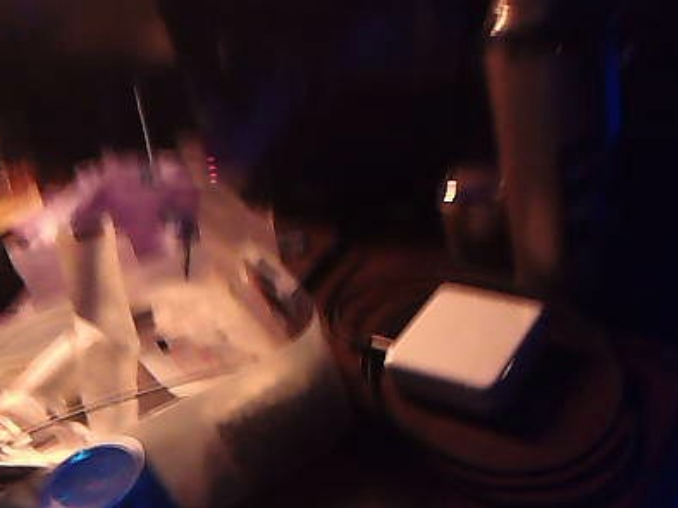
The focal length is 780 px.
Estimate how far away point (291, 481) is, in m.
0.453
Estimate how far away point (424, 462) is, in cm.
44.6
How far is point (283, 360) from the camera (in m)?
0.419
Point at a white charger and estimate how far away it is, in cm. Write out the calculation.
Position in the image: (465, 352)
Edge pixels: (403, 330), (529, 363)
Span in the image = sqrt((529 - 403)**2 + (363 - 330)**2) = 130 px
True span ~ 8.5 cm
Depth = focal length * true span / span in the image = 780 * 8.5 / 130 = 51.0 cm
